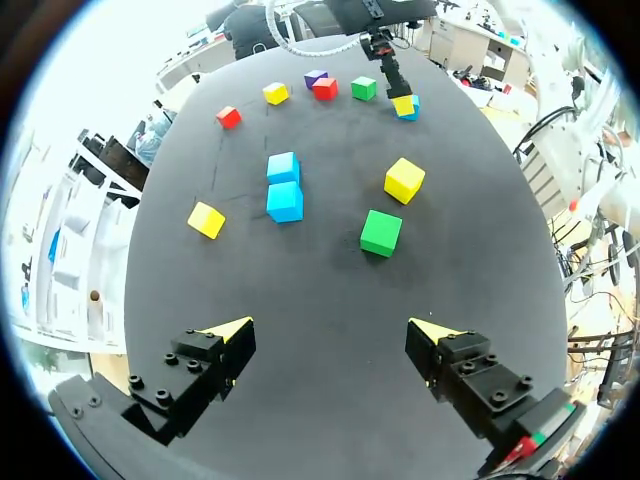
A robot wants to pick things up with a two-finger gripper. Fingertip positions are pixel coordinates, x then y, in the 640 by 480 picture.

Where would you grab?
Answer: [[256, 210], [322, 203]]

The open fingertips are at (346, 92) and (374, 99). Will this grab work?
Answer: Yes

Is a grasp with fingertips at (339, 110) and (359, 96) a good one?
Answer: No

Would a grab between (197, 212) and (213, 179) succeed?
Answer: No

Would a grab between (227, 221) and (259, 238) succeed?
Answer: No

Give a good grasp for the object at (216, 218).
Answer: [[200, 242], [219, 204]]

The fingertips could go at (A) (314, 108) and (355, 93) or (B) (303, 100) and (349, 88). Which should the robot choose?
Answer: B

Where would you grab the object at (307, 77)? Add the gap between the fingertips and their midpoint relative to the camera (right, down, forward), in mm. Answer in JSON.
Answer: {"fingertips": [[302, 84], [342, 92]], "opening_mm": 89, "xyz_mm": [-15, -274, 294]}

